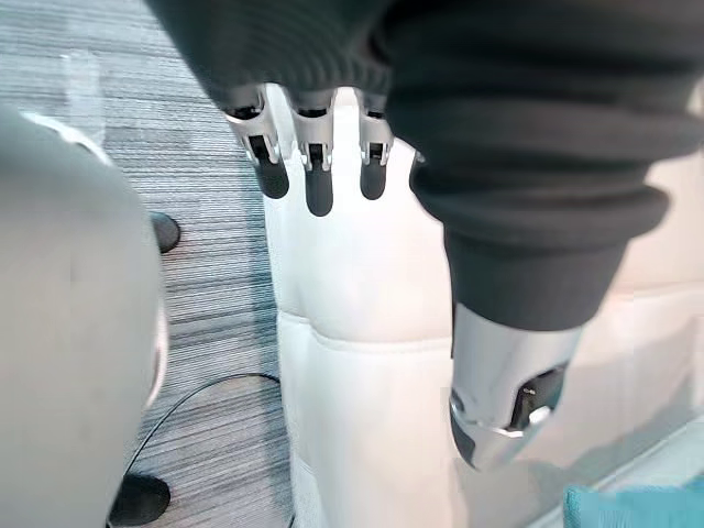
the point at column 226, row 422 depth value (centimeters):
56.5
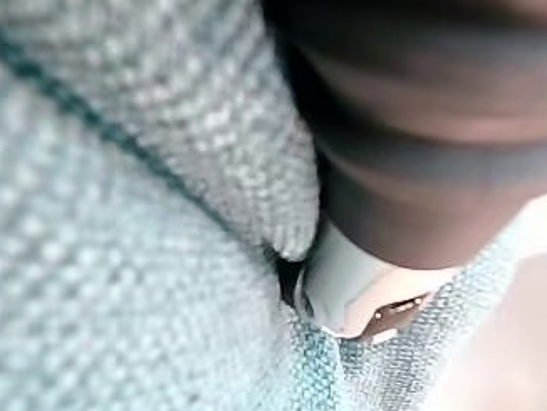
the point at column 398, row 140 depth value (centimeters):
7.1
